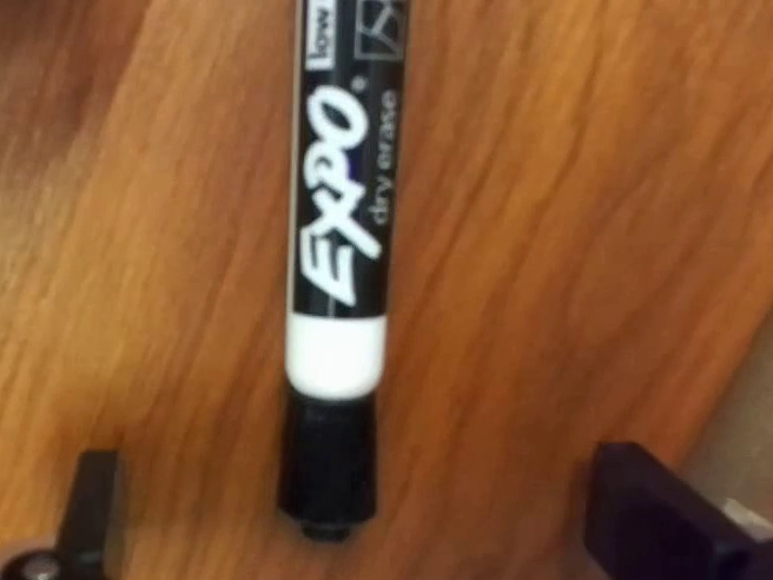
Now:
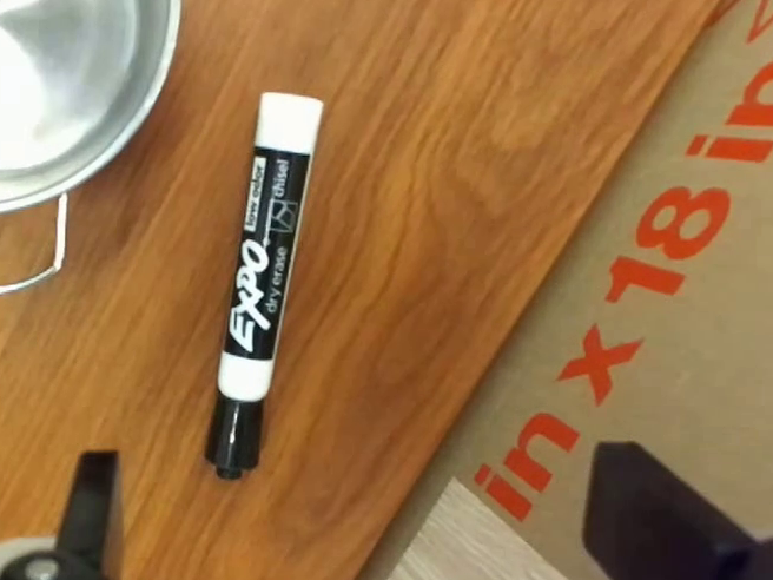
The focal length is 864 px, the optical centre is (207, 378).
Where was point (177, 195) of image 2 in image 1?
[159, 29]
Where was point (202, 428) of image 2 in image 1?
[261, 456]
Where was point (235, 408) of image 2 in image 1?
[320, 414]
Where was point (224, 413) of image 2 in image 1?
[302, 424]
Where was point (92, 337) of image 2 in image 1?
[44, 313]
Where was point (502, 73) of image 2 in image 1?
out of view
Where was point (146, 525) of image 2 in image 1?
out of view
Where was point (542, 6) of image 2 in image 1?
out of view
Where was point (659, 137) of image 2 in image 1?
out of view
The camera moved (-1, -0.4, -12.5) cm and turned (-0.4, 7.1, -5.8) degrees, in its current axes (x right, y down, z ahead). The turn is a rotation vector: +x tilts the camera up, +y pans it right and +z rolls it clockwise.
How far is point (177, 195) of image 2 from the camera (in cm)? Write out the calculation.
Match in image 1: (159, 29)
Lens distortion: small
With the camera's turn undone = (159, 29) rotated by (0.4, -7.1, 5.8) degrees = (87, 9)
Disparity in y = 9 - 195 = -186 px
Pixels from centre = 9 - 378 = -369 px
Depth = (focal length × move down - pixels from centre × move ahead) / disparity = (864 × (-0.4) - (-369) × (-12.5)) / (-186) = (-345.6 - 4612.5) / (-186) = -4958.1 / (-186) = 26.7 cm
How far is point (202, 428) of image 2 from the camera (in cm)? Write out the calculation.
Match in image 1: (261, 456)
Lens distortion: small
With the camera's turn undone = (261, 456) rotated by (0.4, -7.1, 5.8) degrees = (146, 450)
Disparity in x = 146 - 202 = -56 px
Pixels from centre = 146 - 207 = -61 px
Depth = (focal length × move right - pixels from centre × move ahead) / disparity = (864 × (-1) - (-61) × (-12.5)) / (-56) = (-864 - 762.5) / (-56) = -1626.5 / (-56) = 29.0 cm
